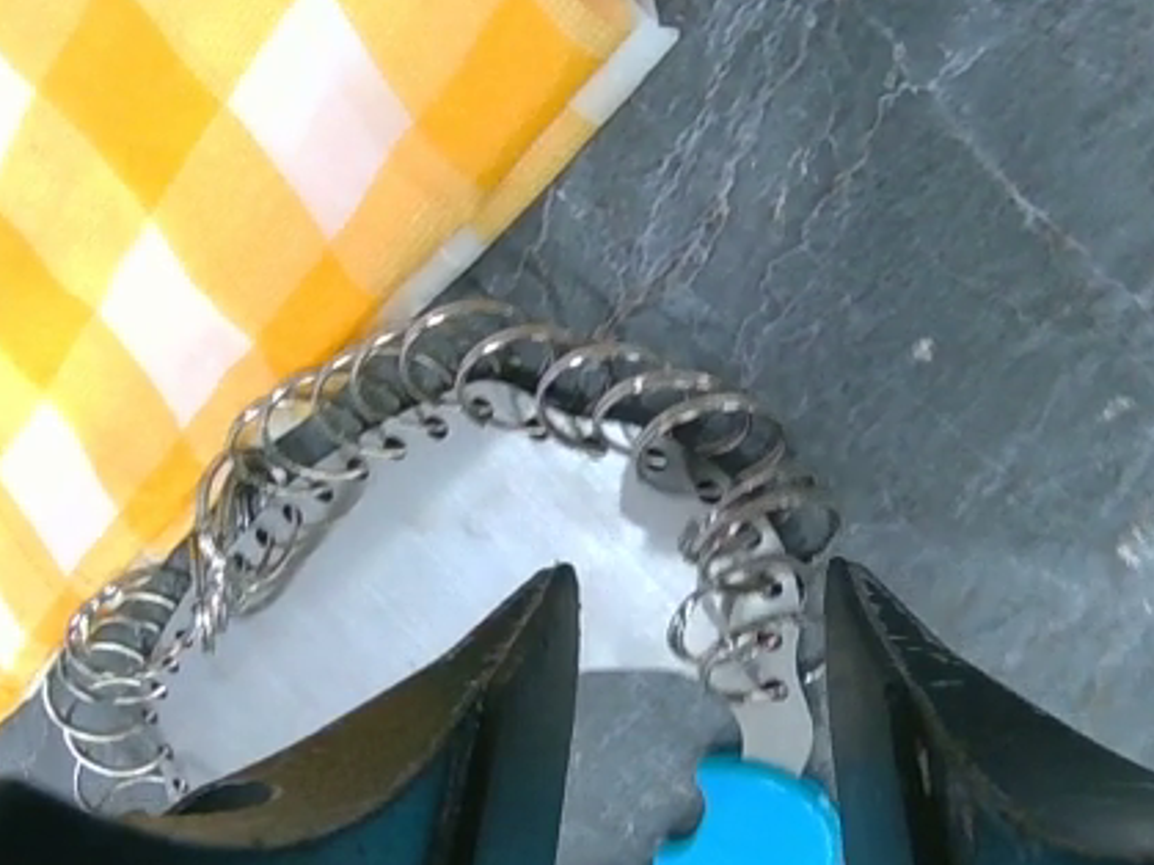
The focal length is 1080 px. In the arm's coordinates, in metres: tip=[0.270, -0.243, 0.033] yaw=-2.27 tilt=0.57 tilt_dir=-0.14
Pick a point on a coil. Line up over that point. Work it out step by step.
Coil: at (296, 461)
Going straight down, the gripper lands at: (739, 529)
Error right in the picture ≈ -0.082 m
Error up in the picture ≈ 0.000 m
Picture right, in the arm's axes = (cos(yaw), sin(yaw)) = (cos(-2.27), sin(-2.27)) = (-0.644, -0.765)
Picture up, in the arm's axes = (-sin(yaw), cos(yaw)) = (0.765, -0.644)
Move = error right × picture right + error up × picture up = -0.082 × (-0.644, -0.765) + 0.000 × (0.765, -0.644) = (0.053, 0.063) m
Goal = tip + move = (0.270, -0.243) + (0.053, 0.063) = (0.323, -0.180) m
Length of the move = √(0.053² + 0.063²) = 0.082 m
Lined up before the move (within 0.02 m)? 0.082 ≥ 0.02, so no
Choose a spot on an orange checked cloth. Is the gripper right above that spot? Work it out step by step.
Orange checked cloth: at (191, 75)
Going straight down, the gripper lands at: (739, 529)
Error right in the picture ≈ -0.081 m
Error up in the picture ≈ 0.065 m
Picture right, in the arm's axes = (cos(yaw), sin(yaw)) = (cos(-2.27), sin(-2.27)) = (-0.644, -0.765)
Picture up, in the arm's axes = (-sin(yaw), cos(yaw)) = (0.765, -0.644)
Move = error right × picture right + error up × picture up = -0.081 × (-0.644, -0.765) + 0.065 × (0.765, -0.644) = (0.102, 0.020) m
Goal = tip + move = (0.270, -0.243) + (0.102, 0.020) = (0.372, -0.223) m
Length of the move = √(0.102² + 0.020²) = 0.104 m
Lined up (within 0.02 m)? 0.104 ≥ 0.02, so no
